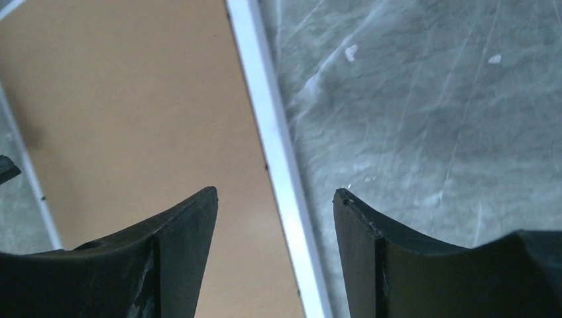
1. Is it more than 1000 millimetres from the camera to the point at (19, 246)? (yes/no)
no
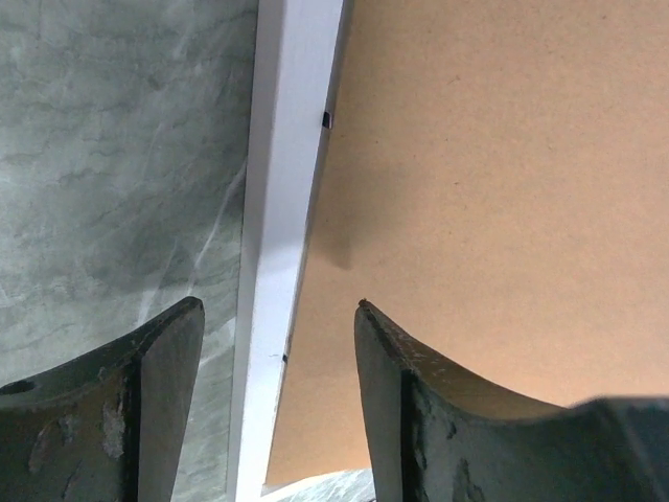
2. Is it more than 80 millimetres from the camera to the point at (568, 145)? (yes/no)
yes
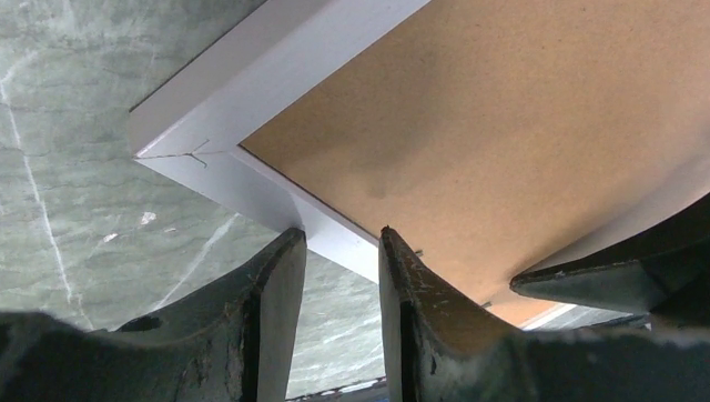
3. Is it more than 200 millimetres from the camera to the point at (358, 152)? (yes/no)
no
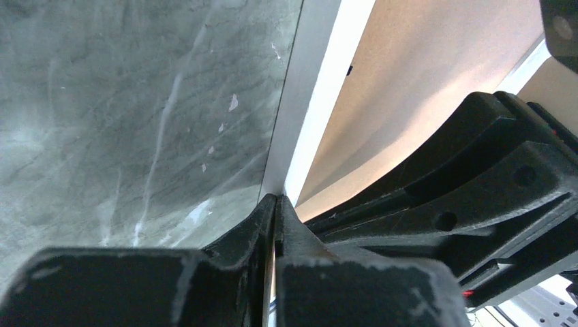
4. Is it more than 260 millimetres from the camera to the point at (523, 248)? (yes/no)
no
